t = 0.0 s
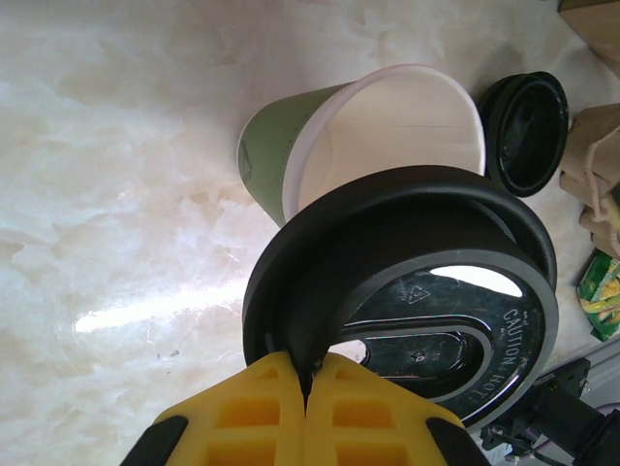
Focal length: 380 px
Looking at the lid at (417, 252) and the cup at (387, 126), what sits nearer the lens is the lid.
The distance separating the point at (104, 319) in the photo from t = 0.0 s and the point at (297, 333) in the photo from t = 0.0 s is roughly 177 mm.
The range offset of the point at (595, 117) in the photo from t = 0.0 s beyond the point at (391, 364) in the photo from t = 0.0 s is 229 mm.
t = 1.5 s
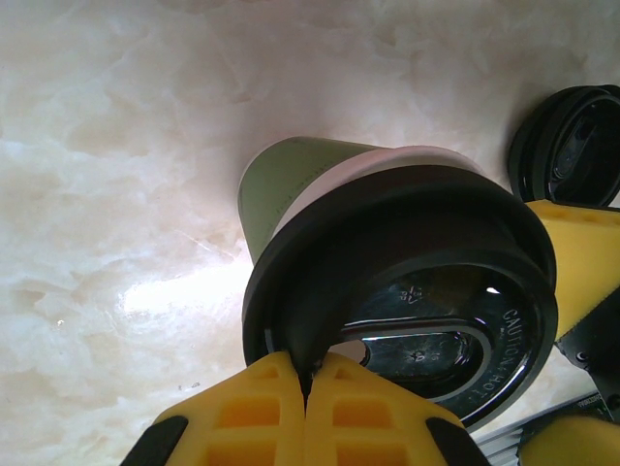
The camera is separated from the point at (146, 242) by 201 mm.
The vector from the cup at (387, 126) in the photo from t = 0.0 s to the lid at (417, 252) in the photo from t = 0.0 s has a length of 128 mm.
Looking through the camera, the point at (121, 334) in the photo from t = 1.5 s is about 215 mm away.
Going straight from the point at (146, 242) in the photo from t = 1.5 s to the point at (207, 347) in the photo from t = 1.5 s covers 80 mm.
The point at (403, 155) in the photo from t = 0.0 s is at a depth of 190 mm.
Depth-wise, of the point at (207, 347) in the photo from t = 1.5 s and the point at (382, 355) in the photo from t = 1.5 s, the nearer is the point at (382, 355) in the photo from t = 1.5 s.
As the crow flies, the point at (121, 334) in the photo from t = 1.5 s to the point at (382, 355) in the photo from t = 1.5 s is 171 mm.
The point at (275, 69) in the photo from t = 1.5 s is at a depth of 191 mm.
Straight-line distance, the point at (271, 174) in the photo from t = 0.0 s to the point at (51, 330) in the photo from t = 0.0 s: 157 mm.
